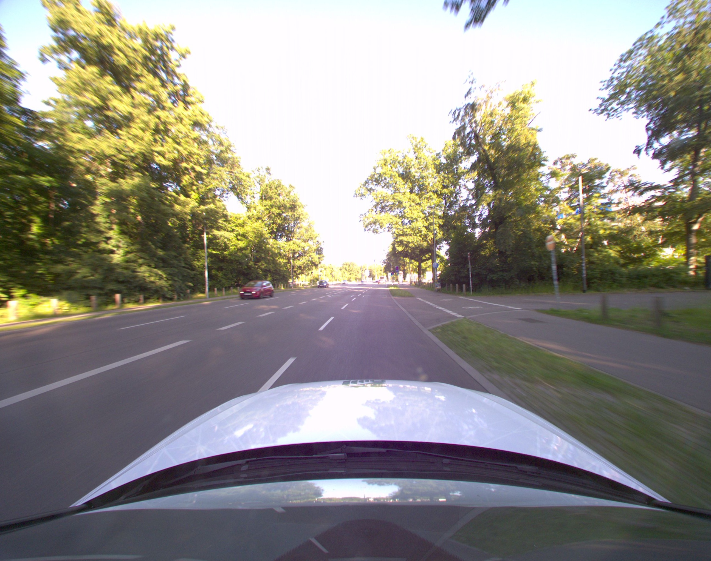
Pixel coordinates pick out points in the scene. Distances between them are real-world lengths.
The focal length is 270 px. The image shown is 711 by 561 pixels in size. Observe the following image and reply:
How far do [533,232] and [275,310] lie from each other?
2151 centimetres

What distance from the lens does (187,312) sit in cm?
1267

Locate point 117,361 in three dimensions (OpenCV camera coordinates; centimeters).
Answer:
(-460, 154, 503)

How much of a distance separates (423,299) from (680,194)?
74.1 ft

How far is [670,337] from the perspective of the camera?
6028 millimetres

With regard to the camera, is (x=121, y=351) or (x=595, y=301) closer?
(x=121, y=351)

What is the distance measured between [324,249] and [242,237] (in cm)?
2636

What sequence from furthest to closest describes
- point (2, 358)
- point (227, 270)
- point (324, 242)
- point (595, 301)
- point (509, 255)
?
1. point (324, 242)
2. point (227, 270)
3. point (509, 255)
4. point (595, 301)
5. point (2, 358)

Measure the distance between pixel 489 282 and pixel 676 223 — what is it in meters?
16.8

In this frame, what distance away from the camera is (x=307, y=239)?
54.2m

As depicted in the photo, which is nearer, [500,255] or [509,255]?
[500,255]

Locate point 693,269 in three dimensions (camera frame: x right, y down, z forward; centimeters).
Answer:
(2400, -69, 1919)

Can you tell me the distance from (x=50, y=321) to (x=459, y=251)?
25.1m

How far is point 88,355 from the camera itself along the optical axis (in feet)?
17.9

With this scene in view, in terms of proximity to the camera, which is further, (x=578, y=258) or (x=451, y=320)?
(x=578, y=258)

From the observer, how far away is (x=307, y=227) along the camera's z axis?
55.4 meters

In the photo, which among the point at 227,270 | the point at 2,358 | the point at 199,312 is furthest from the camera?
the point at 227,270

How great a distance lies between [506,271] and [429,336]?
16.4 metres

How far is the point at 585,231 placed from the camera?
22.2m

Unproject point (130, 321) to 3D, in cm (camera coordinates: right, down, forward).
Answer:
(-861, 159, 995)

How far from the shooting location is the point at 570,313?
31.0 ft

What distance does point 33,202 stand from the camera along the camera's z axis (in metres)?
17.5

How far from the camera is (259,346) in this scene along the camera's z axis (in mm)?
6134
